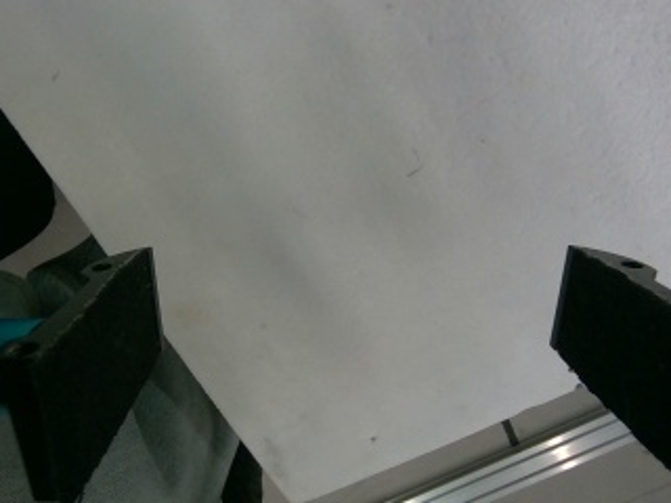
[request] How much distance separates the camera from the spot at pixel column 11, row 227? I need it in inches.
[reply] approximately 10.7 in
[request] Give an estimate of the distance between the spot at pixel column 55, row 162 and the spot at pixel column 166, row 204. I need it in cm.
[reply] approximately 3.5 cm
